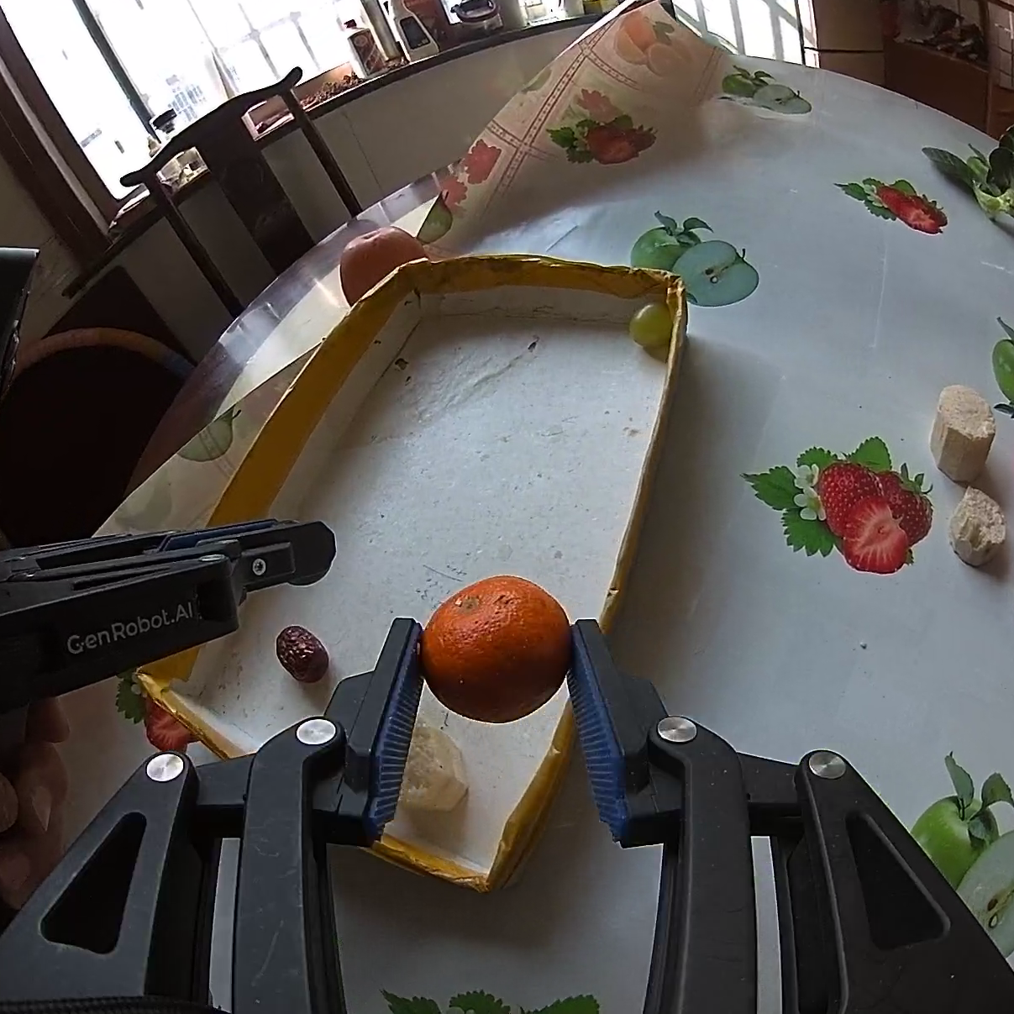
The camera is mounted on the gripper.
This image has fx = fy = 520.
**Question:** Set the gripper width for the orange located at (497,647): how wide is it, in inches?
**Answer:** ~1.3in

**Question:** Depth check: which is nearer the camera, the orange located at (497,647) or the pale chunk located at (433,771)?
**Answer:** the orange

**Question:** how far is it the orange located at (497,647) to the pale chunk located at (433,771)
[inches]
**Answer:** ~2.9in

